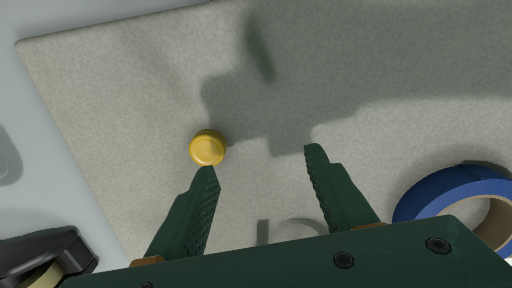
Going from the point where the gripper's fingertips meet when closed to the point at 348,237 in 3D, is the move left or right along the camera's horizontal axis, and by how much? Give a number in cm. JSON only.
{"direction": "right", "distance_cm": 2.1}

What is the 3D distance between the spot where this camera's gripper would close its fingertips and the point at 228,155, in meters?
0.06

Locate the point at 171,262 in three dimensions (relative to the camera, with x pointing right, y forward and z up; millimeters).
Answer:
(-24, 65, -34)

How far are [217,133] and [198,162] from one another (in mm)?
30

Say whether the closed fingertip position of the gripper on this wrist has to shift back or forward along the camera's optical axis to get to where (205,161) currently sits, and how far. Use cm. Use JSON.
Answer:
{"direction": "forward", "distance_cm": 4.5}

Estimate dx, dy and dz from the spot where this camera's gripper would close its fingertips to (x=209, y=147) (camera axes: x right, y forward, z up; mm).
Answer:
(-41, 40, 13)

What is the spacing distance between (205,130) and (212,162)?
1.10 inches

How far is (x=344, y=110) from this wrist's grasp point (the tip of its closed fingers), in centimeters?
9.1

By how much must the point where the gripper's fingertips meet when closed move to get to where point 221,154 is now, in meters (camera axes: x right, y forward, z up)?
(-0.032, 0.042, 0.007)

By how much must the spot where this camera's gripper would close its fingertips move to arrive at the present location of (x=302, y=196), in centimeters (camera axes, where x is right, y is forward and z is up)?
(4.3, 7.4, -3.6)

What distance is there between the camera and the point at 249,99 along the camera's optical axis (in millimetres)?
188

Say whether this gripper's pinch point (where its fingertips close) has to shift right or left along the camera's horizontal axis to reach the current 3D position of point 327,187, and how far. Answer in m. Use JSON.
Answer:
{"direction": "right", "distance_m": 0.028}

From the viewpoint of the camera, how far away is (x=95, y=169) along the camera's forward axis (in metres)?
0.21

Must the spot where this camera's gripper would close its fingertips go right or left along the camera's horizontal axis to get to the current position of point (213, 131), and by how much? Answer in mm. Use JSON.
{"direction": "left", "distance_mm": 39}

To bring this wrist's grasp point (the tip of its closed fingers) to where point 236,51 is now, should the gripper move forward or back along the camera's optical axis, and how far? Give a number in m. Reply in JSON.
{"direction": "forward", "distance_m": 0.022}

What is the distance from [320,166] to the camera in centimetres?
11.6

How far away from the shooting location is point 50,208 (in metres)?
0.25

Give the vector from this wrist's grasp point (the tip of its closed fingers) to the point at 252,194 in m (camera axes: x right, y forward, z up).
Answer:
(-0.006, 0.073, -0.033)

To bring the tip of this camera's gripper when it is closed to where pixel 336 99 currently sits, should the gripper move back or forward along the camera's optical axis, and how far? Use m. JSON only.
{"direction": "forward", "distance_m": 0.036}

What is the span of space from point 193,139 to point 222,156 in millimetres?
28
